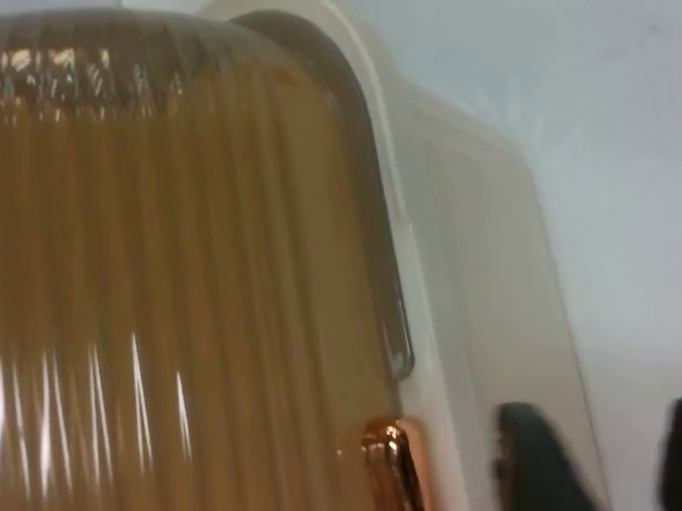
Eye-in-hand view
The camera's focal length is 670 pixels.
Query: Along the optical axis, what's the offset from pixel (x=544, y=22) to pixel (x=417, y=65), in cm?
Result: 4.5
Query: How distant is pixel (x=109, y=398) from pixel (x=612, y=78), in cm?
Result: 23.3
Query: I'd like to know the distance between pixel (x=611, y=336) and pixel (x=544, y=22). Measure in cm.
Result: 14.0
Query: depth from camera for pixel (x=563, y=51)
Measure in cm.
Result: 29.2
